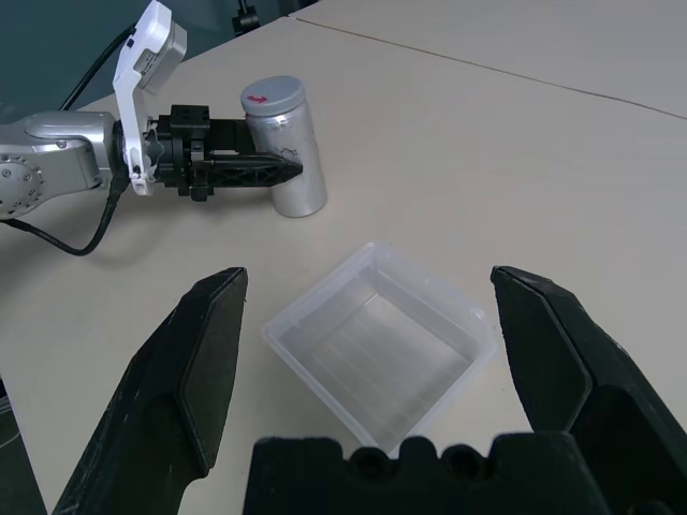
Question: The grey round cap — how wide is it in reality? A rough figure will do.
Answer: 50 millimetres

